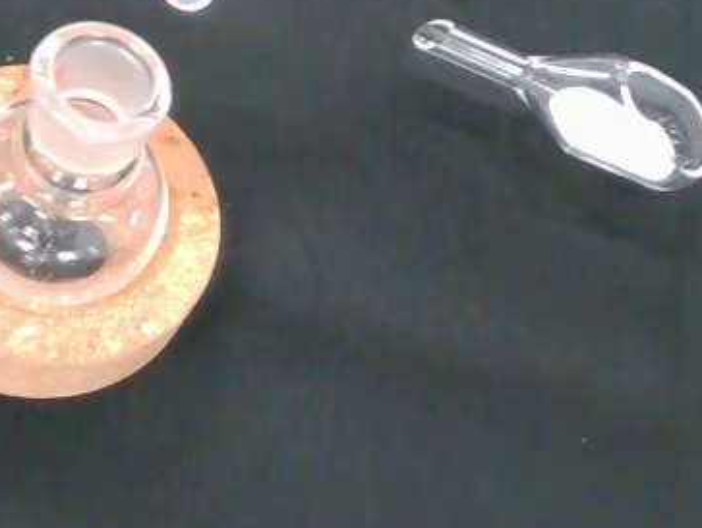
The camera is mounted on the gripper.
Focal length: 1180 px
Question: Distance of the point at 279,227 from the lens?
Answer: As far as I can tell, the point at 279,227 is 0.340m from the camera.

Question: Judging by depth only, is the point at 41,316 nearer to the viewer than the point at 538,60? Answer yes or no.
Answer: yes

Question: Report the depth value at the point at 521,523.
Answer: The depth of the point at 521,523 is 0.332m.

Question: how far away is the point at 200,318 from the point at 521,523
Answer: Measured point to point, the point at 521,523 and the point at 200,318 are 0.107m apart.

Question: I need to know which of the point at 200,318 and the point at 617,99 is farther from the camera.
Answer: Of the point at 200,318 and the point at 617,99, the one farther from the camera is the point at 617,99.

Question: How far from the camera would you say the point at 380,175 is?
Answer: Measured from the camera, the point at 380,175 is 0.358m away.

